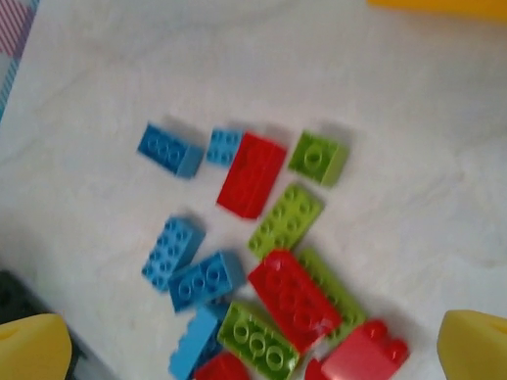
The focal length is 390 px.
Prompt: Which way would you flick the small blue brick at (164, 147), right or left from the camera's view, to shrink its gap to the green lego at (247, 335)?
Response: Right.

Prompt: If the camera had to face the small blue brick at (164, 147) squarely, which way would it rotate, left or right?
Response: Left.

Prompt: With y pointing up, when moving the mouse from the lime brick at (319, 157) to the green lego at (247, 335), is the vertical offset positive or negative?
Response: Negative.

